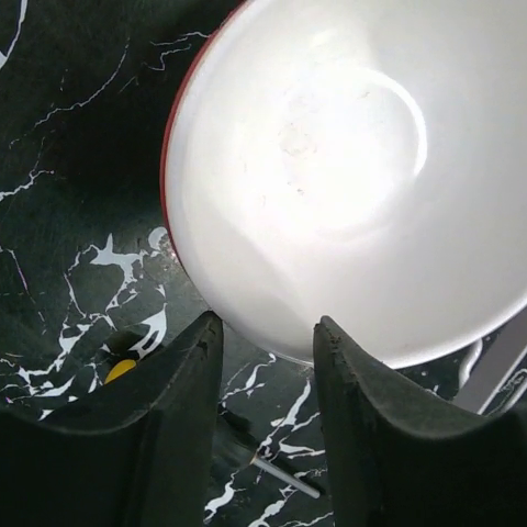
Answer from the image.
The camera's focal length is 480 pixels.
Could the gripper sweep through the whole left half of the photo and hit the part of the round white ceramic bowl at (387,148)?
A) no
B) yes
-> A
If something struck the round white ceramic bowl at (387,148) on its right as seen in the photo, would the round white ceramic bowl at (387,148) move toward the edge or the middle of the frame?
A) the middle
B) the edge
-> A
